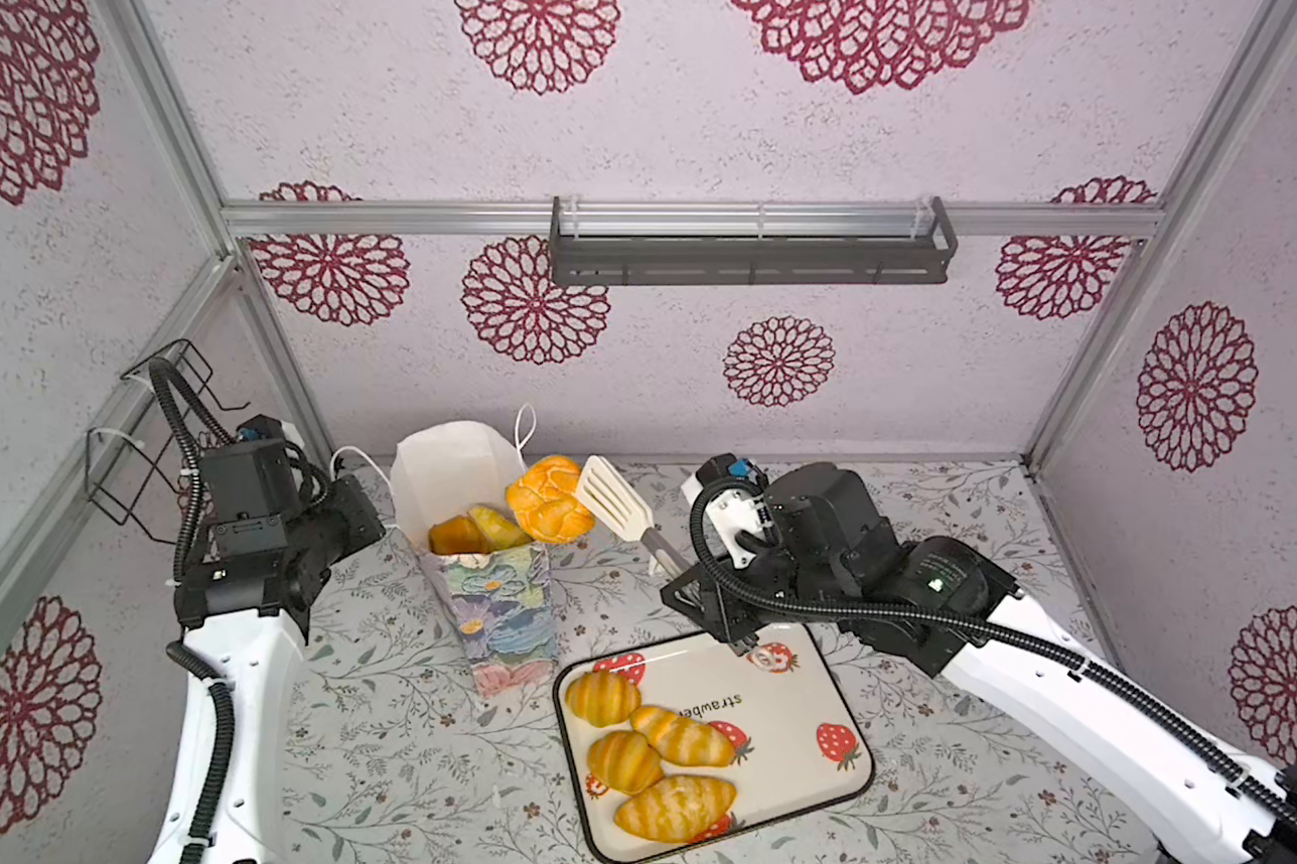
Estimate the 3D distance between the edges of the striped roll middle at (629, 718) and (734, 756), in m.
0.135
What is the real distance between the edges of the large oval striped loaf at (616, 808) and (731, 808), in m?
0.130
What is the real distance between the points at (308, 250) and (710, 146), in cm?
54.2
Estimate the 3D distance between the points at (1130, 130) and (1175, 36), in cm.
9.7
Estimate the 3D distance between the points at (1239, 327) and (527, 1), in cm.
87.1
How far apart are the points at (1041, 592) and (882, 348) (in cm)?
42.5
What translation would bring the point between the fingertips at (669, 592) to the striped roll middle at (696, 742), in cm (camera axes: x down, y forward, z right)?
19.4, 19.6, 3.7
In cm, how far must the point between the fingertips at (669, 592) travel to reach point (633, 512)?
8.2
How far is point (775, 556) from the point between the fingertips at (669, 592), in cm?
12.9
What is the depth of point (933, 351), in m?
1.133
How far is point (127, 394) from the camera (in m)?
0.789
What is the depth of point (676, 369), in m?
1.152
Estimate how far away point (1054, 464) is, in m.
1.252
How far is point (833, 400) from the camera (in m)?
1.209
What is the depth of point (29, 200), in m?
0.675
